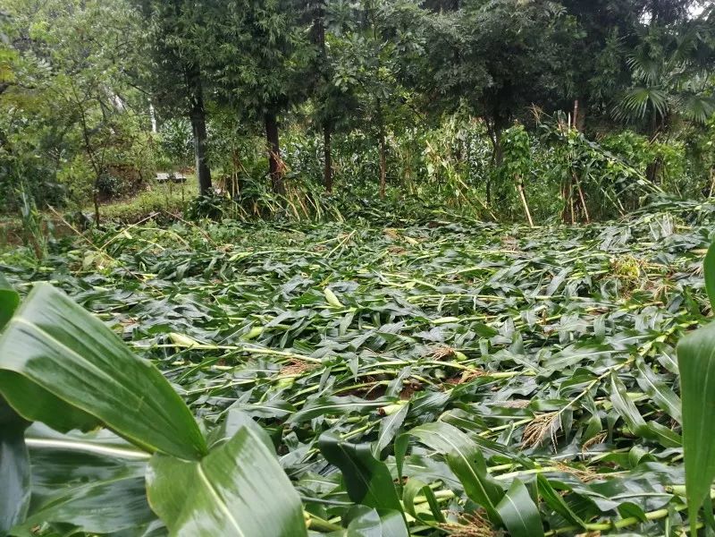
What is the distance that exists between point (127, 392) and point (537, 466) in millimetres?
752

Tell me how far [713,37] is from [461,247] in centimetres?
634

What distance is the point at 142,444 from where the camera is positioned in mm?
473

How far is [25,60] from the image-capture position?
477 cm

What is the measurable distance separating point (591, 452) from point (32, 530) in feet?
3.47

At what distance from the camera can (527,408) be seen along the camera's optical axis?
1.22 m

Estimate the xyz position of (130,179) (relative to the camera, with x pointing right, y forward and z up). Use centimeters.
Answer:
(-519, 1116, 203)

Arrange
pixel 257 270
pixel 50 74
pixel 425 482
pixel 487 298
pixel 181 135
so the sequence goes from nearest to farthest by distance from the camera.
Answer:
pixel 425 482
pixel 487 298
pixel 257 270
pixel 50 74
pixel 181 135

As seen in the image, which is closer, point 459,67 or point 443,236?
point 443,236

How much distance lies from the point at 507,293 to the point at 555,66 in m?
5.80

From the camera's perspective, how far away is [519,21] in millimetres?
6516

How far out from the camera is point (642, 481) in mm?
844

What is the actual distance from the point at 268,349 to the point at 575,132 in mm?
5333

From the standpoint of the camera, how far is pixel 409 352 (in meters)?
1.80

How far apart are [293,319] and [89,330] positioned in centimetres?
174

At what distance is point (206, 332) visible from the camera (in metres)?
2.11

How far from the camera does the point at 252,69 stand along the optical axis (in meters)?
6.24

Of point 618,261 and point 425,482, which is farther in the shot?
point 618,261

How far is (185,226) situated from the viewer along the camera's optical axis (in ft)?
18.4

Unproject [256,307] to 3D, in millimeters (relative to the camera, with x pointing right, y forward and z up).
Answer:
(-507, 2463, -196)

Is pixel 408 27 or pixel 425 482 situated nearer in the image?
pixel 425 482

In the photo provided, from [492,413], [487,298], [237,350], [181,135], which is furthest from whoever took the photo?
[181,135]

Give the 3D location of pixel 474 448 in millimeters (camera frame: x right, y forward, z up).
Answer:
(190, 796, -294)
